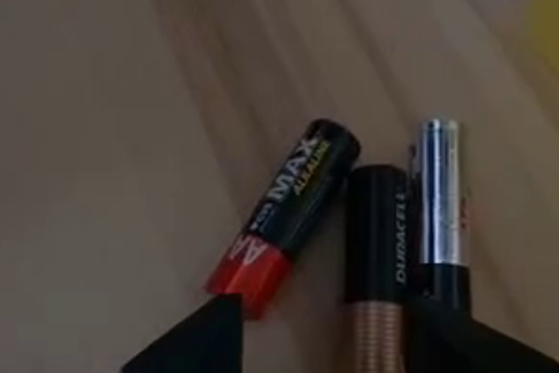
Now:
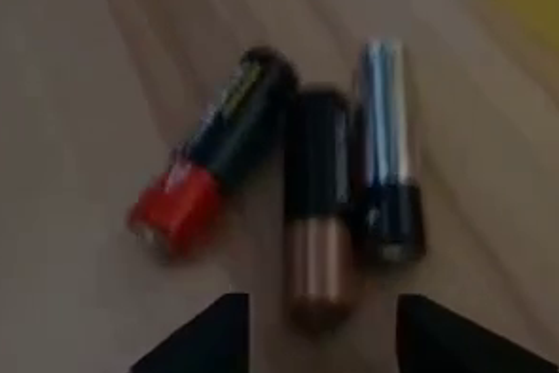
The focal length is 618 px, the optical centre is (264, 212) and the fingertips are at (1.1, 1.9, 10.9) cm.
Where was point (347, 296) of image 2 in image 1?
[401, 371]
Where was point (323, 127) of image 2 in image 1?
[382, 204]
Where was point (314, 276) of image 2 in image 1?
[373, 354]
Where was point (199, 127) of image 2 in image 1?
[270, 207]
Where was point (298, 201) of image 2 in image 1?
[358, 279]
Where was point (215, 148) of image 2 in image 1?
[284, 227]
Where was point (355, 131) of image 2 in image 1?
[412, 211]
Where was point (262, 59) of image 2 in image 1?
[328, 135]
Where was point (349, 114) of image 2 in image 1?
[407, 192]
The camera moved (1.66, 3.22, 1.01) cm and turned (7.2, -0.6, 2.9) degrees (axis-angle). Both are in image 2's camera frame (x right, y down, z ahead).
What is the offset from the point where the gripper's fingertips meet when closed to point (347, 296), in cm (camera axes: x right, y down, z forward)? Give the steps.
In image 1: (401, 371)
Lens distortion: small
Without the rotation = (401, 371) rotated by (-7.2, 0.6, -2.9) degrees = (424, 450)
Parallax in y = 450 − 296 = 154 px
Pixels from centre = 450 − 212 = 238 px
Depth = (focal length × move down − pixels from centre × move ahead) / parallax = (618 × 3.22 − 238 × 1.01) / 154 = (1989.96 − 240.38) / 154 = 1749.58 / 154 = 11.4 cm
Right of the camera = (x − centre x) × depth / focal length = (347 − 264) × 11.4 / 618 = 1.5 cm
Down from the camera = (y − centre y) × depth / focal length = (296 − 212) × 11.4 / 618 = 1.5 cm
Offset = (right, down, depth) − fingertips = (1.5, 1.5, 11.4) − (1.1, 1.9, 10.9) = (0.4, -0.4, 0.5) cm
Between the fingers? maybe
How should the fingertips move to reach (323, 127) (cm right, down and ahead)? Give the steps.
In image 1: (382, 204)
Lens distortion: small
Without the rotation = (382, 204) rotated by (-7.2, 0.6, -2.9) degrees = (391, 276)
Parallax in y = 276 − 127 = 149 px
Pixels from centre = 276 − 212 = 64 px
Depth = (focal length × move down − pixels from centre × move ahead) / parallax = (618 × 3.22 − 64 × 1.01) / 149 = (1989.96 − 64.64) / 149 = 1925.32 / 149 = 12.9 cm
Right of the camera = (x − centre x) × depth / focal length = (323 − 264) × 12.9 / 618 = 1.2 cm
Down from the camera = (y − centre y) × depth / focal length = (127 − 212) × 12.9 / 618 = -1.8 cm
Offset = (right, down, depth) − fingertips = (1.2, -1.8, 12.9) − (1.1, 1.9, 10.9) = (0.1, -3.7, 2.0) cm
Between the fingers? no
